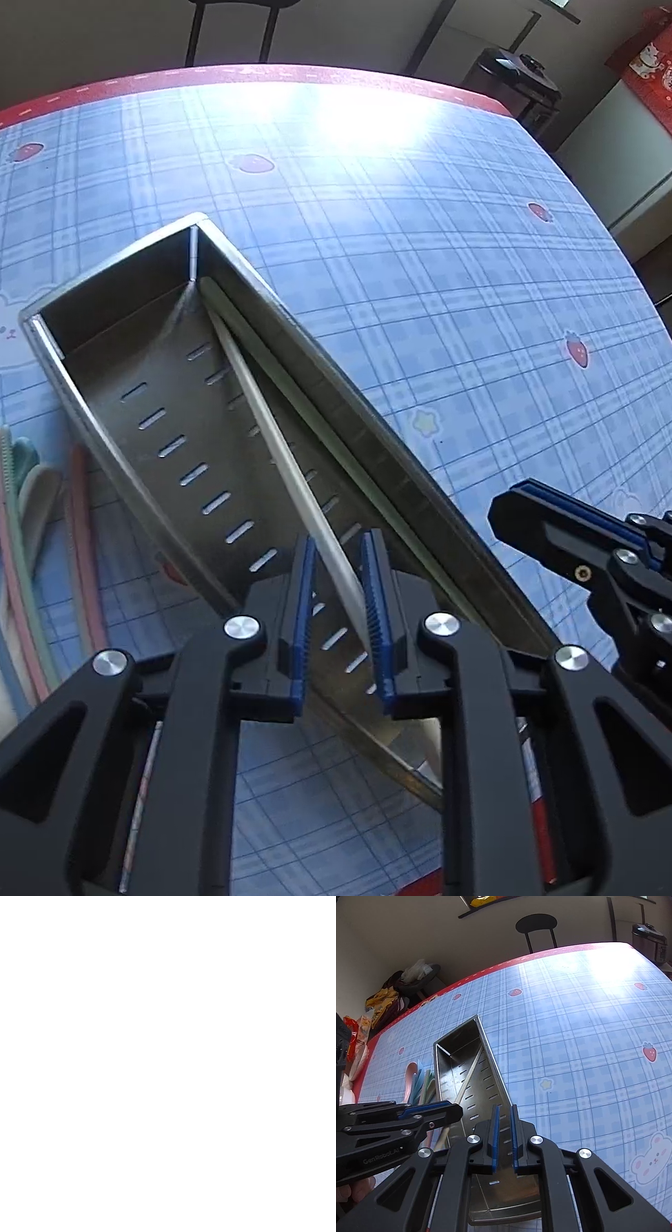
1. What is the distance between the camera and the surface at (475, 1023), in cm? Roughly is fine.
25 centimetres
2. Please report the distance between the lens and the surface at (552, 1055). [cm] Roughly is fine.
21 centimetres
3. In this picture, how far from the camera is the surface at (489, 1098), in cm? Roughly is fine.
21 centimetres
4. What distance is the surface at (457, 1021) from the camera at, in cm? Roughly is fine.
33 centimetres
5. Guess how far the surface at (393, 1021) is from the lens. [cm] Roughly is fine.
56 centimetres
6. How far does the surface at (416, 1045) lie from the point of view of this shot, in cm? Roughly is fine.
36 centimetres
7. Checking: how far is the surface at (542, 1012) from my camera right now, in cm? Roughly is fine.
25 centimetres
